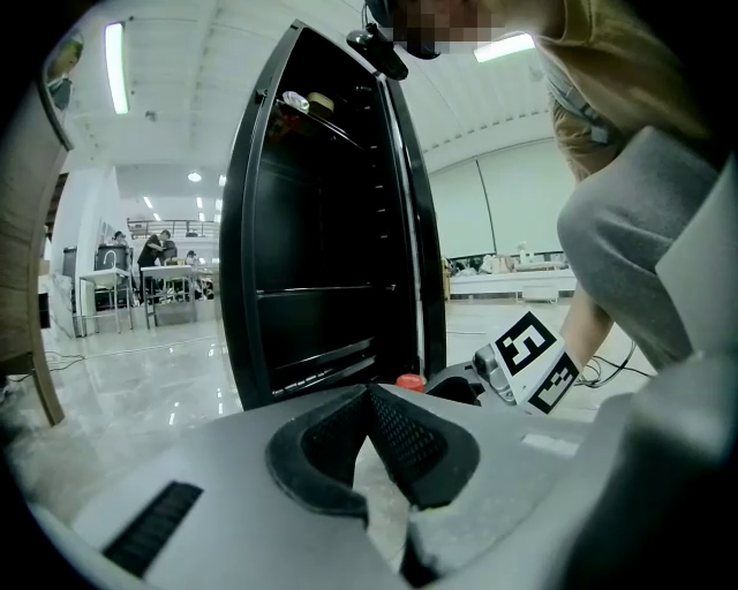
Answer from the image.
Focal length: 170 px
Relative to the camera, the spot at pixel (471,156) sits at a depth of 246.6cm.
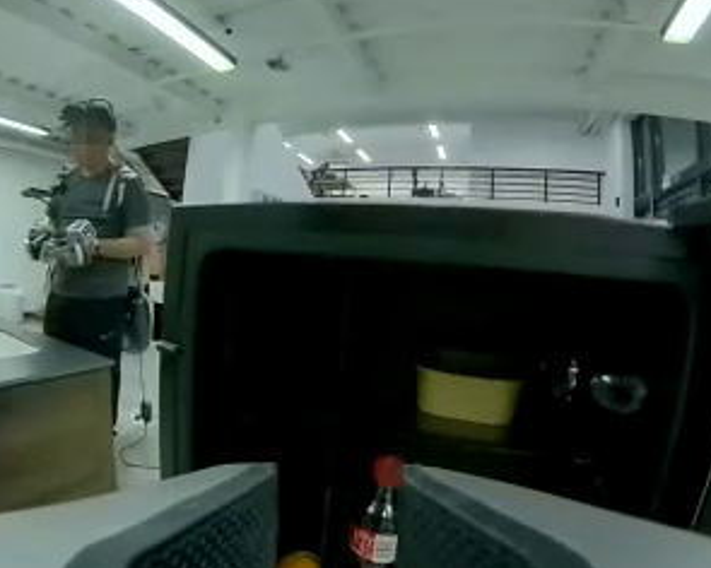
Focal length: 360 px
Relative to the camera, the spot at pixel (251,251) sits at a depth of 25.8cm.
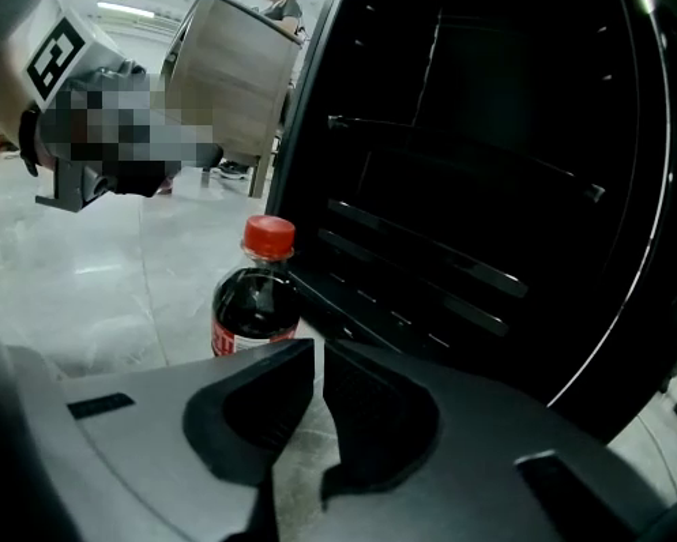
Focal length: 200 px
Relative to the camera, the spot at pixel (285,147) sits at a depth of 21.5cm.
